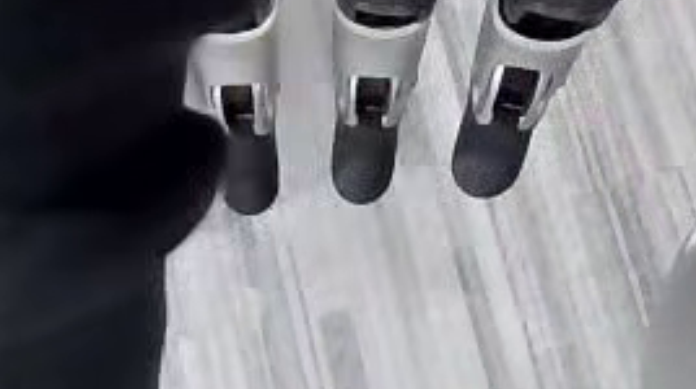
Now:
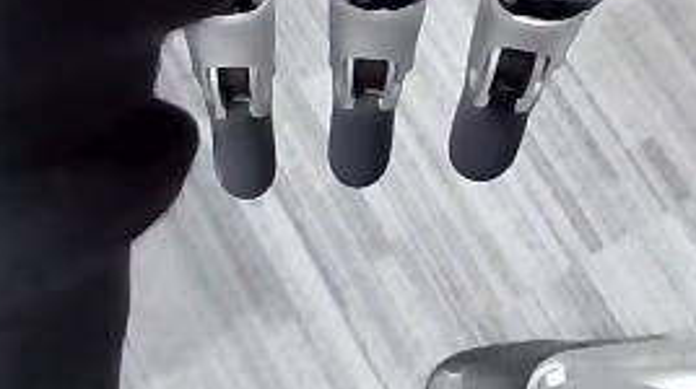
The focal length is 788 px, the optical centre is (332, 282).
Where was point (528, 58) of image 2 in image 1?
on the gripper
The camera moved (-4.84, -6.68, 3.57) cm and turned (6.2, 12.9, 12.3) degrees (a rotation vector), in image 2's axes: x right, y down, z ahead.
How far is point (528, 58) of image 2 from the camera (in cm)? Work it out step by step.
Same point in image 1: it moves with the camera, so can't triangulate
Estimated depth: about 15.0 cm
